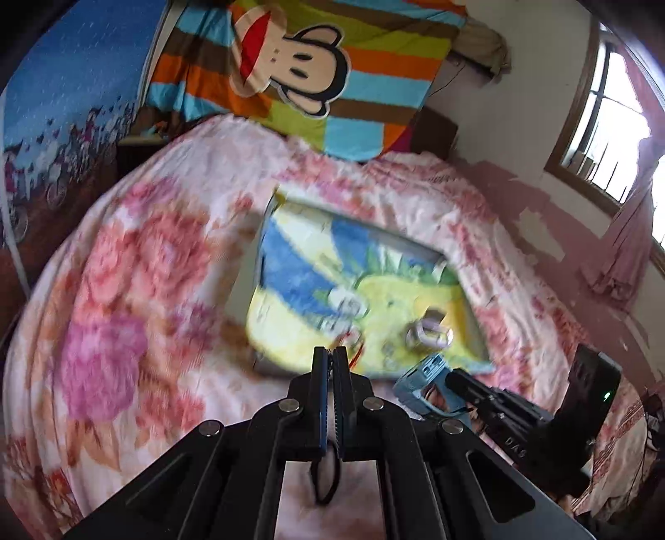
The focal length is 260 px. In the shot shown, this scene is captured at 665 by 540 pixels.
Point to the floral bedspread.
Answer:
[124, 312]

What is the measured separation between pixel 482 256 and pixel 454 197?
568 mm

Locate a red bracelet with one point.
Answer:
(353,345)

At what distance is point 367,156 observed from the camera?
42.20 inches

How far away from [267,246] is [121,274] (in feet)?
0.605

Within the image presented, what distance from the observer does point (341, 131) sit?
107.2cm

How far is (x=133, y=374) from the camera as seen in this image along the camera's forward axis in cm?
16.0

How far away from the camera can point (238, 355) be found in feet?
0.739

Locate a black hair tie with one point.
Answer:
(324, 478)

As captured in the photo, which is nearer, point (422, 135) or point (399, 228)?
point (399, 228)

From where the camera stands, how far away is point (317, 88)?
1017 millimetres

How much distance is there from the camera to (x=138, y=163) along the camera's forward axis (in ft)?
2.469

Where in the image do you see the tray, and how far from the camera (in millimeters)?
(266, 266), 288 millimeters

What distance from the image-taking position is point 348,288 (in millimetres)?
341

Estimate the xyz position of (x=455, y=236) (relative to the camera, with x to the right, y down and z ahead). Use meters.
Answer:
(0.415, -0.172, 0.750)

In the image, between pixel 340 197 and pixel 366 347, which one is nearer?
pixel 366 347

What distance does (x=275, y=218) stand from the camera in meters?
0.342

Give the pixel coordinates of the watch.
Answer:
[424, 386]

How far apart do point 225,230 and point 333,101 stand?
117.2cm

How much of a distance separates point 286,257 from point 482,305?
423mm

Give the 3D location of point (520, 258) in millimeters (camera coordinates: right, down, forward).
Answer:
(825, -136, 870)

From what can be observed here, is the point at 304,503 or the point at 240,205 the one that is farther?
the point at 240,205
